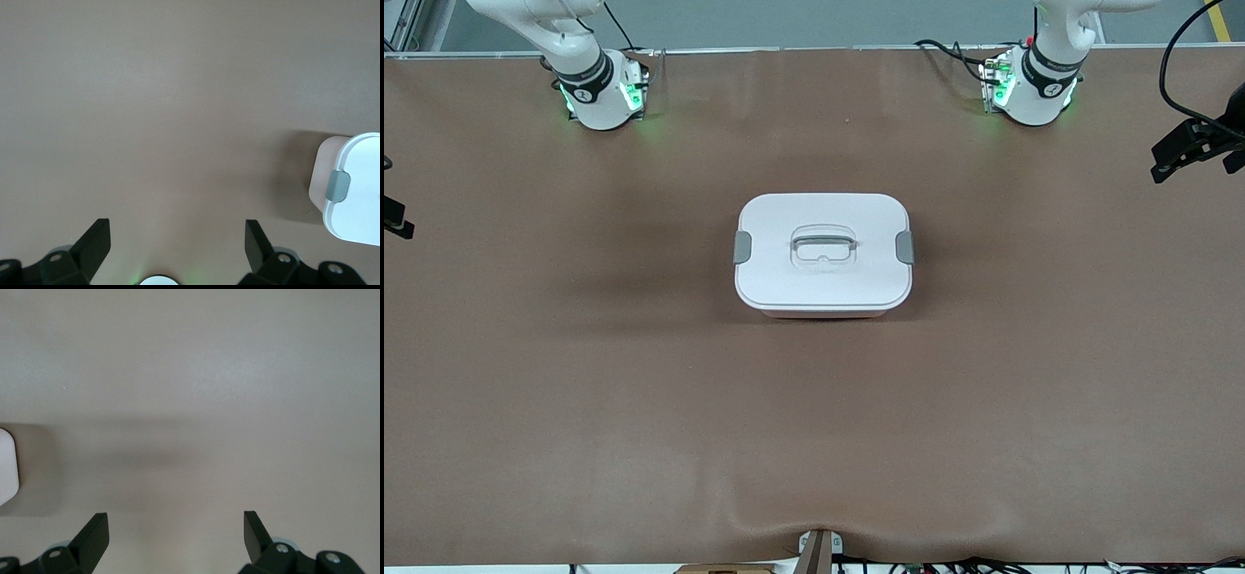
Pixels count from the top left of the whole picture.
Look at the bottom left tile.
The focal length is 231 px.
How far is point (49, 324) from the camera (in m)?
0.538
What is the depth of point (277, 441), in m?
0.578
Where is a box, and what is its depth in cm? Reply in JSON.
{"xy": [7, 468], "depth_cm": 55.2}
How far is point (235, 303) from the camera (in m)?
0.523
